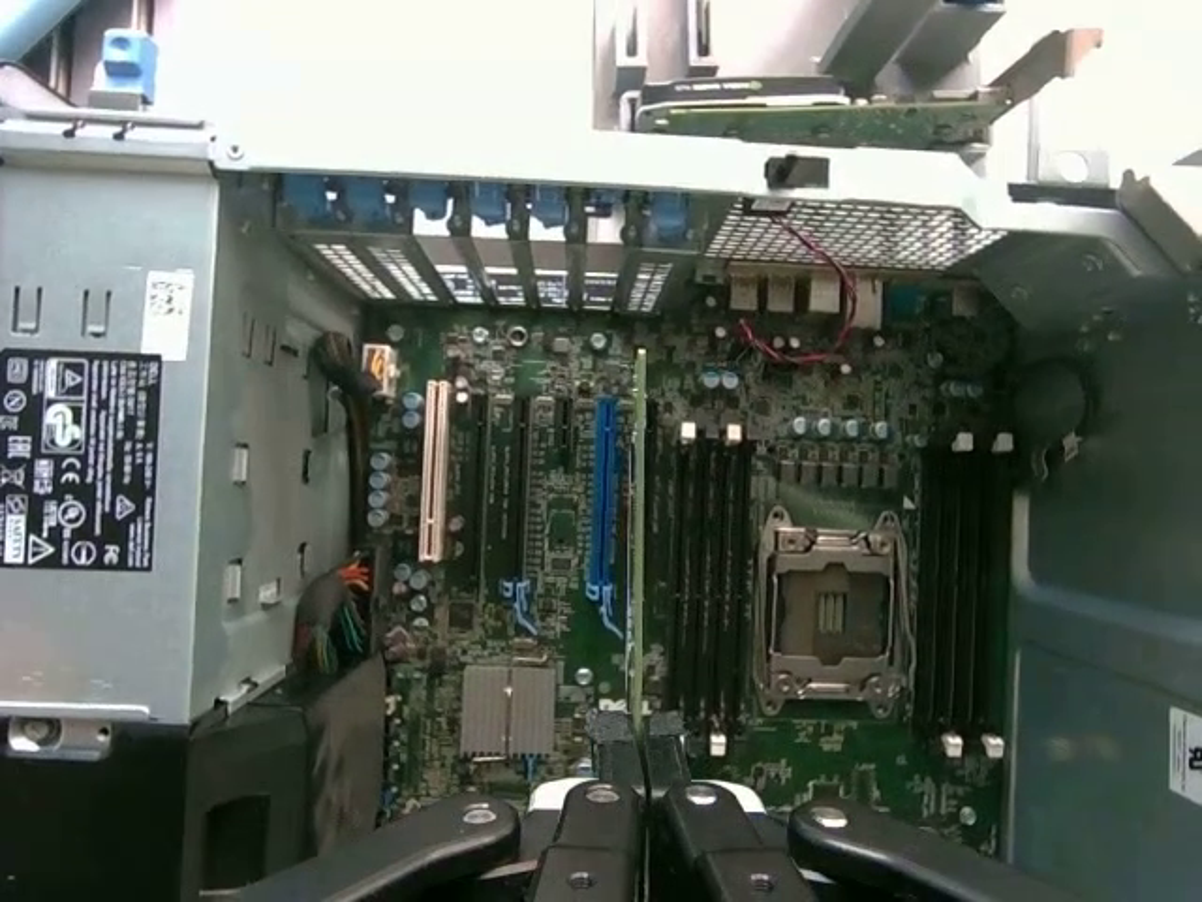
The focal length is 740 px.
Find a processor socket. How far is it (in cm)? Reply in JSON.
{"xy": [829, 581], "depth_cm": 36.5}
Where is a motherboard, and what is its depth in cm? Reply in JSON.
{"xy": [686, 512], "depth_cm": 36.4}
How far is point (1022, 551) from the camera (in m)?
0.366
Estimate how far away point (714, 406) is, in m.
0.369
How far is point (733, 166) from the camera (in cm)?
22.0
